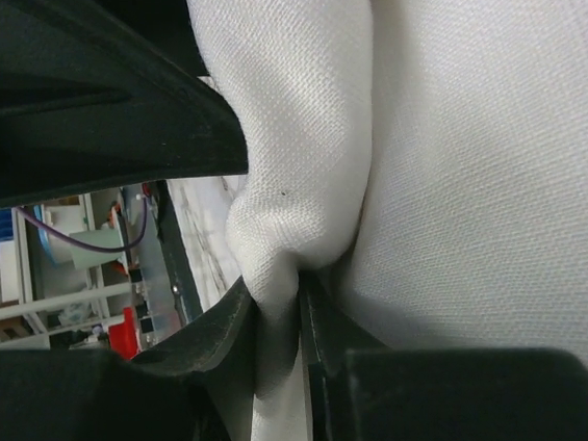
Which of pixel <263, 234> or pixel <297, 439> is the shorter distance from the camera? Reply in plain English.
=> pixel <263, 234>
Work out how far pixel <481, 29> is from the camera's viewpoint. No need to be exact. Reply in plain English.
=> About 8 centimeters from the camera.
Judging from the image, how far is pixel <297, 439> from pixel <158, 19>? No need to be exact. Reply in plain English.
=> I'd say 15 centimeters.
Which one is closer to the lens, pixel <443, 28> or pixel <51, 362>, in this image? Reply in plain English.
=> It's pixel <51, 362>.
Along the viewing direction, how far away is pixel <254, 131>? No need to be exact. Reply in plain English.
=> Around 10 centimeters.
